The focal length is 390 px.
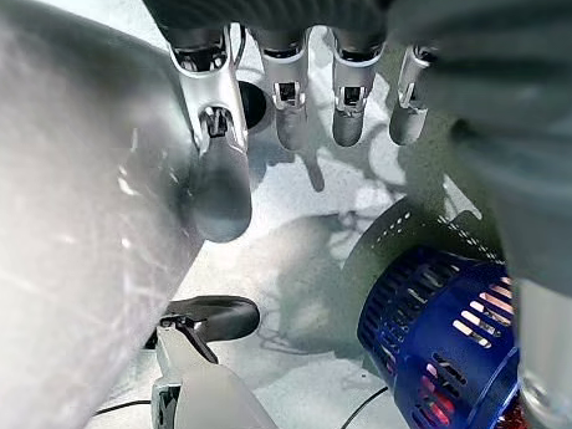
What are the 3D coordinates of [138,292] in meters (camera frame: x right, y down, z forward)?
(-0.052, 0.028, 0.143)

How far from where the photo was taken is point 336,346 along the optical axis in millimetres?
686

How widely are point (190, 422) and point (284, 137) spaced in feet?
0.902

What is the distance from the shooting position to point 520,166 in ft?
0.183

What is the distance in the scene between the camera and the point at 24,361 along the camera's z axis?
0.373ft

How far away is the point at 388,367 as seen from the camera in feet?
1.710

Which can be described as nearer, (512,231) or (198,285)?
(512,231)

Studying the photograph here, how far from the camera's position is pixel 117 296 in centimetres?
13.6

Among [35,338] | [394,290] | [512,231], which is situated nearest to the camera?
[512,231]

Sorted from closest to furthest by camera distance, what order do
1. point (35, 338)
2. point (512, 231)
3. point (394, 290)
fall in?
point (512, 231) < point (35, 338) < point (394, 290)

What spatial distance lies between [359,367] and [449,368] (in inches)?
12.44

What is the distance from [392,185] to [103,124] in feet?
1.838

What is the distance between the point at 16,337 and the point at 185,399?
29.6 cm

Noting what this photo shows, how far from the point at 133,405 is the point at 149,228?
62.3 centimetres

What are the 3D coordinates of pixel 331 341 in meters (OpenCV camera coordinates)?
(0.082, 0.228, 0.683)

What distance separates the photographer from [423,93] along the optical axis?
6.6 centimetres

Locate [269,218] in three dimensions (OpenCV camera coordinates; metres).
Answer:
(-0.025, 0.007, 0.616)

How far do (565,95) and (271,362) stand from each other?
688mm

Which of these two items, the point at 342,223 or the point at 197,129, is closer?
the point at 197,129

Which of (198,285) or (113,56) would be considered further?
(198,285)

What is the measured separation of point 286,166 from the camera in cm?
60.1

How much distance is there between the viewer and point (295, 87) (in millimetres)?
148

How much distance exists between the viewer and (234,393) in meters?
0.371
